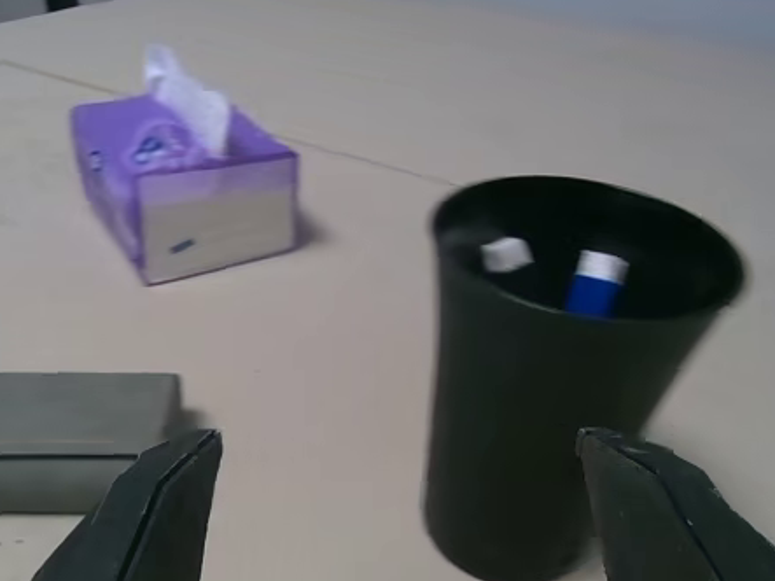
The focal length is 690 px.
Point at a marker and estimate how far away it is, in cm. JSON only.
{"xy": [600, 275], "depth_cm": 21.1}
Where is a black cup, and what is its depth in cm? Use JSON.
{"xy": [534, 371], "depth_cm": 16.9}
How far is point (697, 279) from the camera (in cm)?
19.2
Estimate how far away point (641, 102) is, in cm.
68.4
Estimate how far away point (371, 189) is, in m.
0.484
